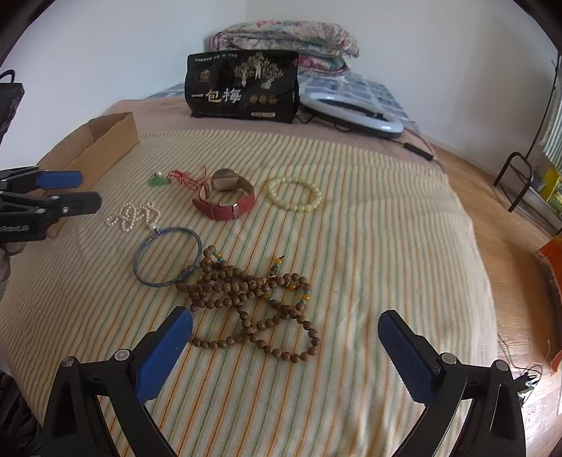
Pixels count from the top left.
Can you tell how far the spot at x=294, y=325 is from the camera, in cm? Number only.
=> 15.5
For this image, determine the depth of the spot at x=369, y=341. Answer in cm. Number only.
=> 14.6
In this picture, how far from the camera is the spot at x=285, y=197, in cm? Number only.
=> 24.6
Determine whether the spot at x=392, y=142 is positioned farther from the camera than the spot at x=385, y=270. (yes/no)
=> yes
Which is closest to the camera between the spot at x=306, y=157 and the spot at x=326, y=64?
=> spot at x=306, y=157
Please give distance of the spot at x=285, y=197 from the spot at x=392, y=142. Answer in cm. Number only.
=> 31.2
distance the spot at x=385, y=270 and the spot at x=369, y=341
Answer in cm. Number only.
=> 7.1
